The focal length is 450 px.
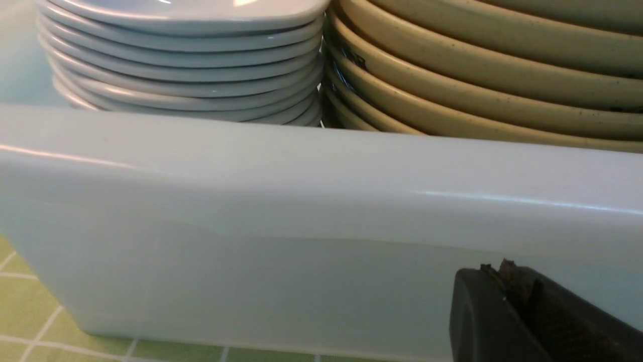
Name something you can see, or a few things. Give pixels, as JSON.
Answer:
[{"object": "white box", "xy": [301, 200]}]

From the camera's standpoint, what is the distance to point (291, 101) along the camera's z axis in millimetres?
231

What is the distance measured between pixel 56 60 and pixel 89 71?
1.6 cm

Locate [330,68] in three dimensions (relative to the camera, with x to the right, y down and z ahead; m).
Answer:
(0.004, -0.063, 0.242)

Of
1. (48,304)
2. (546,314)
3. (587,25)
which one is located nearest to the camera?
(546,314)

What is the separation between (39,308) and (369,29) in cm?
22.2

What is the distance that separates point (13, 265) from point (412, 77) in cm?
24.6

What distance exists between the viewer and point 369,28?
0.214 metres

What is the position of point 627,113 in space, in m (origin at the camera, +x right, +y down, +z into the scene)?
(0.129, -0.031, 0.192)

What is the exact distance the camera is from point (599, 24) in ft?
0.576

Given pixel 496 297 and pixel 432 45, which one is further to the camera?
pixel 432 45

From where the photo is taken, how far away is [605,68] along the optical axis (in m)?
0.183

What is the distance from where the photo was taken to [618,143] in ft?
0.656

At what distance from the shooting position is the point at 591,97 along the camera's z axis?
189 millimetres

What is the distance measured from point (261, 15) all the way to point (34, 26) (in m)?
0.107

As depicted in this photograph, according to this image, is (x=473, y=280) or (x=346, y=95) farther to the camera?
(x=346, y=95)

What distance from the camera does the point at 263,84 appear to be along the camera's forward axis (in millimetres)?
215

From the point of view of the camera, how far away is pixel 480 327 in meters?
0.088
